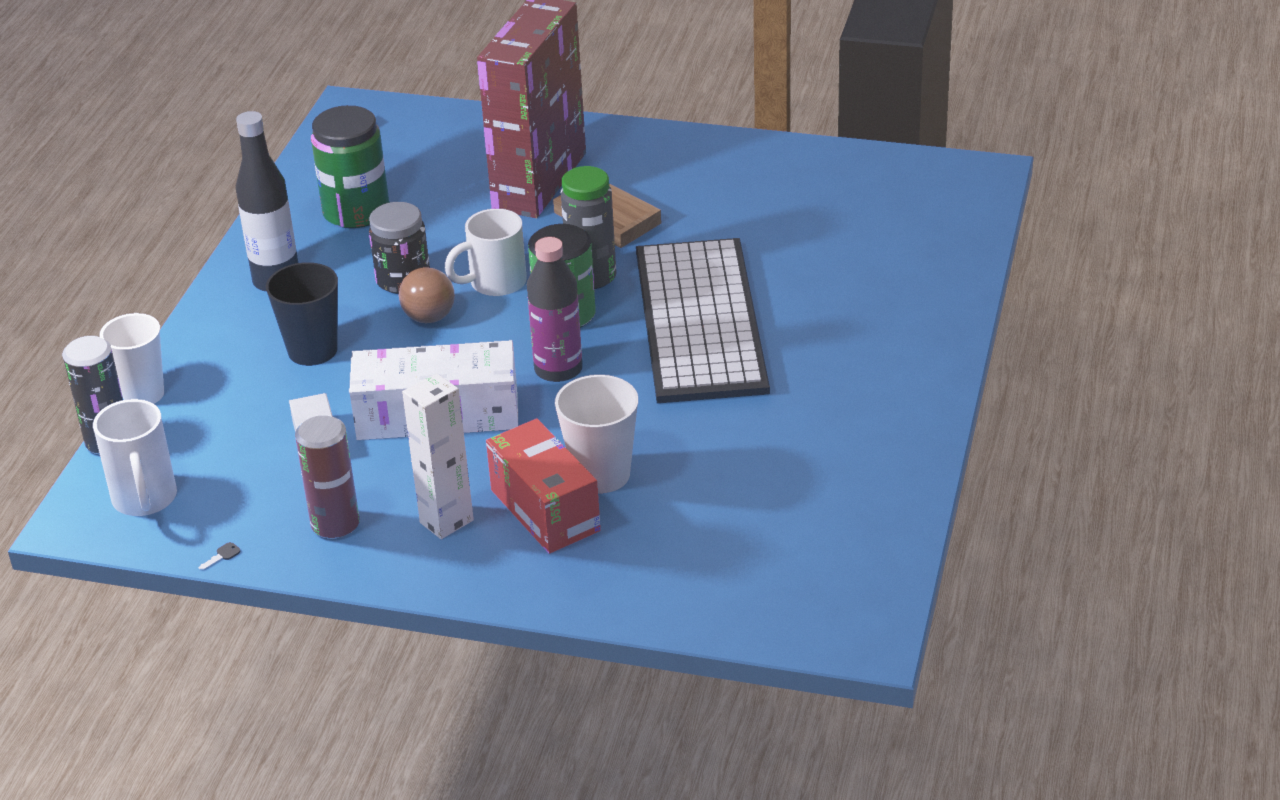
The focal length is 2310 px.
the cup at (599,426) depth: 2.44 metres
far object the ball at (426,295) vs pixel (998,446): pixel (998,446)
the can at (91,382) depth (from camera): 2.53 metres
the jar at (592,216) distance from viewpoint: 2.74 metres
point-to-point distance the cup at (599,426)–the jar at (592,216): 0.39 metres
pixel (781,697) camera range: 3.30 metres
the ball at (426,295) to pixel (753,334) dist: 0.39 metres
pixel (610,405) / the can at (91,382) distance: 0.57 metres
